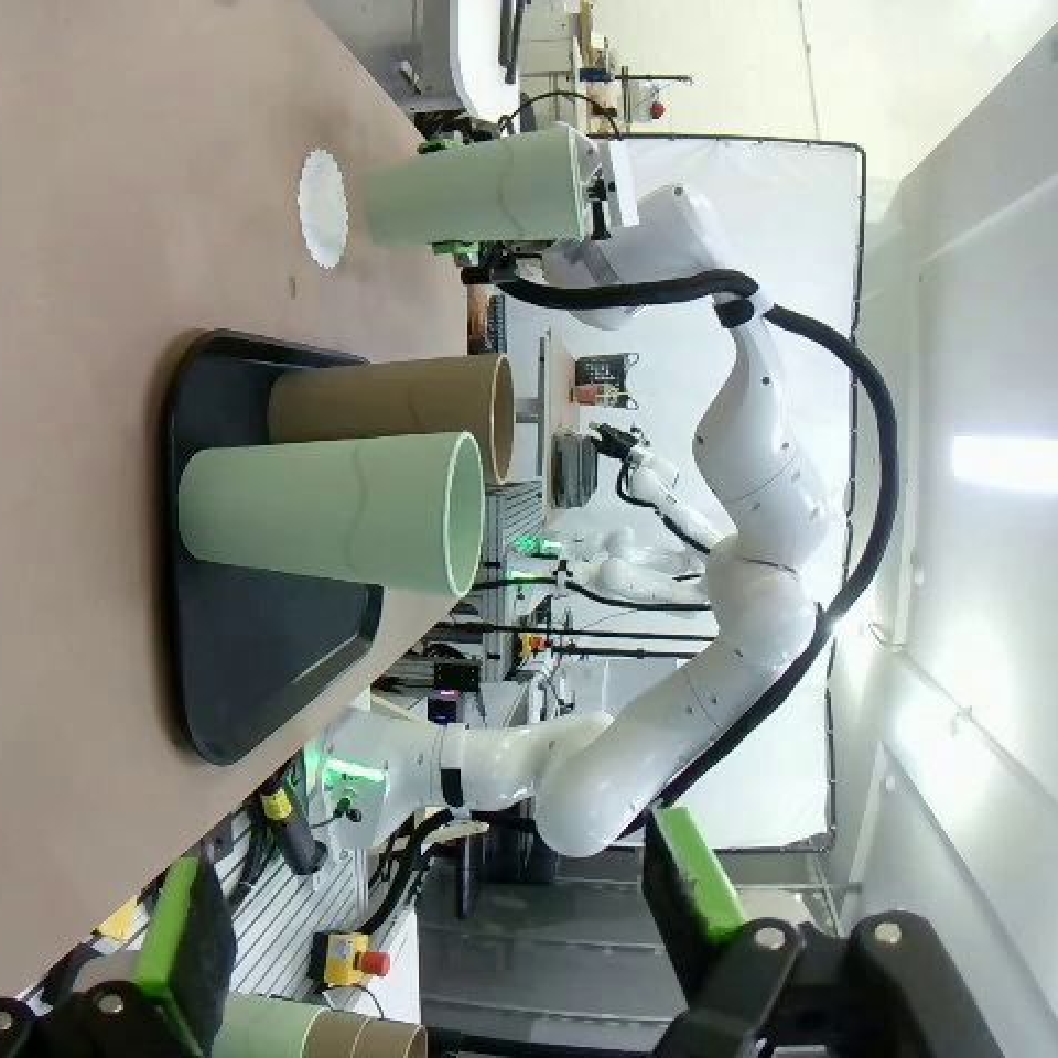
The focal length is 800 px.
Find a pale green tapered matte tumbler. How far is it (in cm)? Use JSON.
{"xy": [384, 512], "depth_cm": 37.0}
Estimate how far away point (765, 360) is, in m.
0.679
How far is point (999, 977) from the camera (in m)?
2.169
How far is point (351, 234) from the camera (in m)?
0.654
